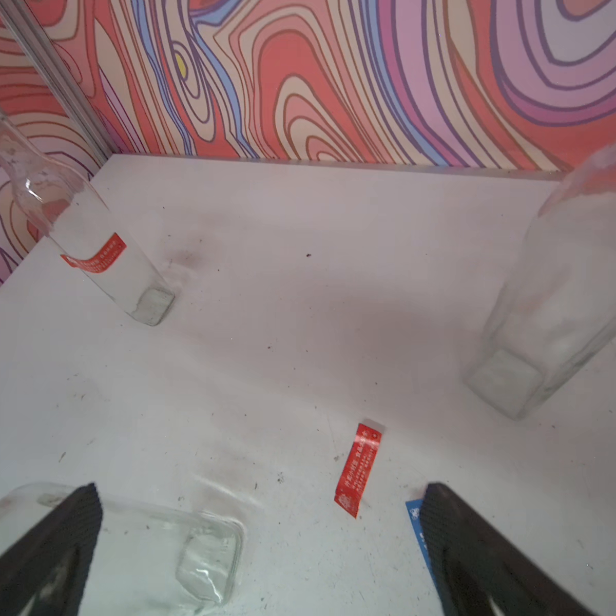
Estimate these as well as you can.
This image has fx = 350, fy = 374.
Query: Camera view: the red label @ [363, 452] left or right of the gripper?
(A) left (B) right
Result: (B) right
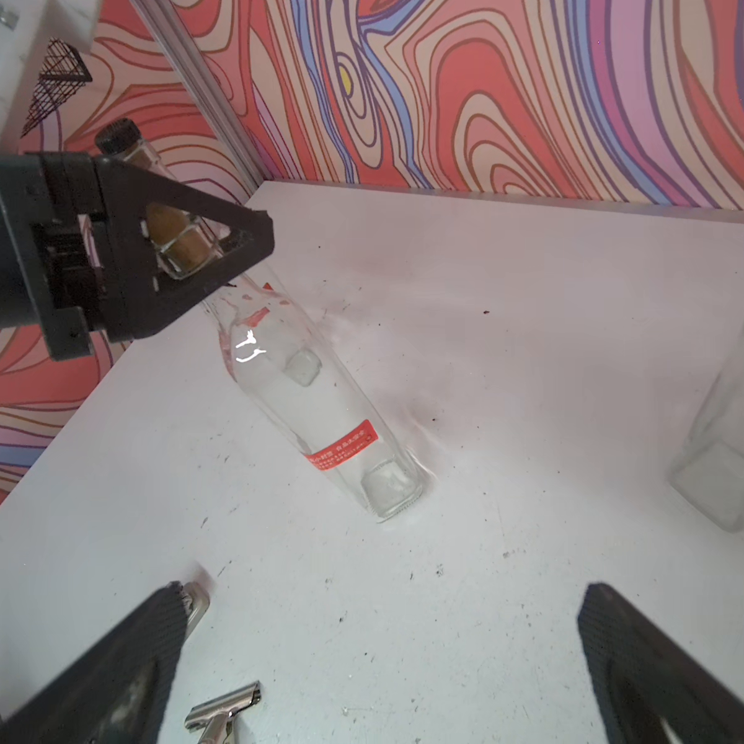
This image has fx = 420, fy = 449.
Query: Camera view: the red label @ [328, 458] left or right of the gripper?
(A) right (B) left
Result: (B) left
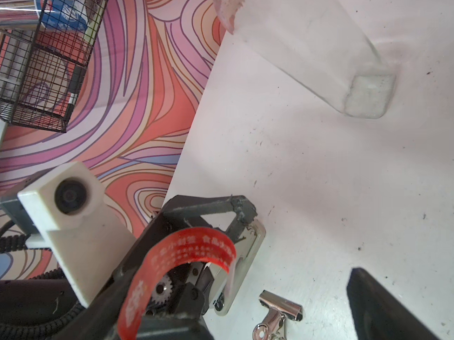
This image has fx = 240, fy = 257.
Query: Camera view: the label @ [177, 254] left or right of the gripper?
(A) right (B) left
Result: (B) left
